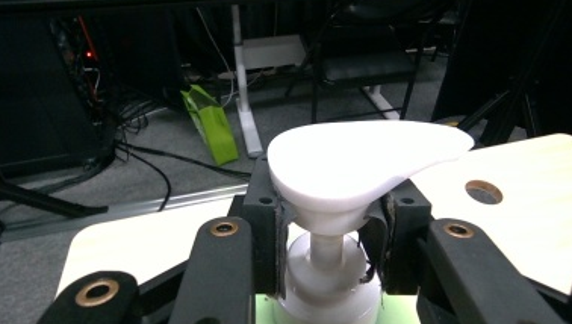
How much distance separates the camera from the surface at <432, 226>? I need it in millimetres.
73 millimetres.
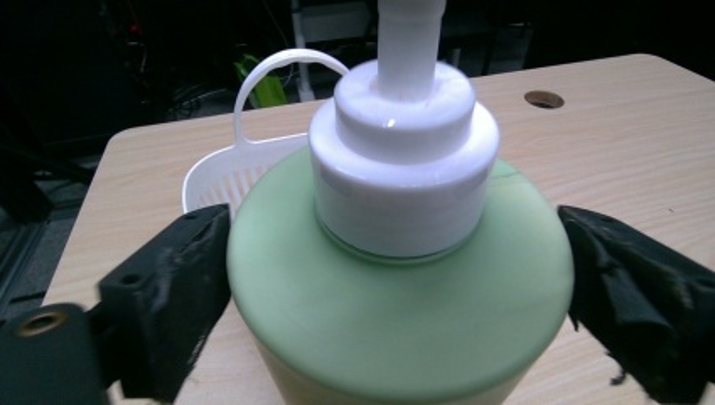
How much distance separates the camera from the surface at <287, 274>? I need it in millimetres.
70 millimetres.
